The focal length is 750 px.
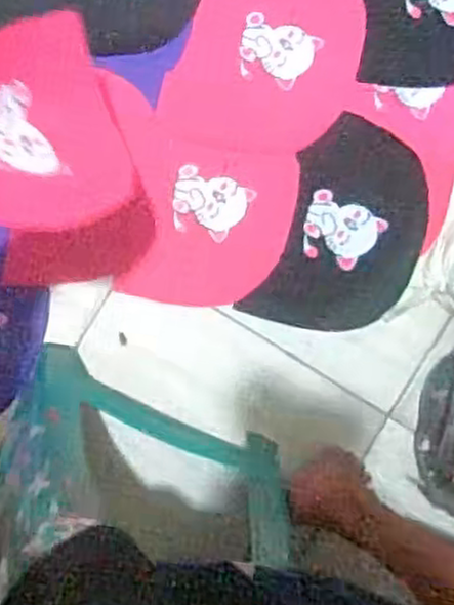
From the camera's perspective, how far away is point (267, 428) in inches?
41.18

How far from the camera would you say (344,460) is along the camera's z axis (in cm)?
106.0

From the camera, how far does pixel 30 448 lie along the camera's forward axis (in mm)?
714

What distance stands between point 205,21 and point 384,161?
0.30 m

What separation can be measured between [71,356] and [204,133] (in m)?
0.34

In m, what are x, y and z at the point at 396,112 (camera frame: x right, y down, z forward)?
(0.216, -0.250, 1.007)

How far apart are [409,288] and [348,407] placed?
0.581 ft

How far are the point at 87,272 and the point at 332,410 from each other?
378 millimetres

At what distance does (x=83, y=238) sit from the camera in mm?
939

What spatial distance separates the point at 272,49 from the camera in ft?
3.20

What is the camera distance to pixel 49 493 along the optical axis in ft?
2.03

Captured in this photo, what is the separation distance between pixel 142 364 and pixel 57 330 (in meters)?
0.12

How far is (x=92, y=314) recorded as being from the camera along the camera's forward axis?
3.164ft

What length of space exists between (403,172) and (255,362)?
1.033ft

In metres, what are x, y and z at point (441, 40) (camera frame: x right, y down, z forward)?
(0.275, -0.344, 1.009)

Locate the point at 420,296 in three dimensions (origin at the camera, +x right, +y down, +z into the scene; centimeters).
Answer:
(24.4, -1.1, 102.6)

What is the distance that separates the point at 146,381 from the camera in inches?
39.49

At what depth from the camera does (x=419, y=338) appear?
42.12 inches
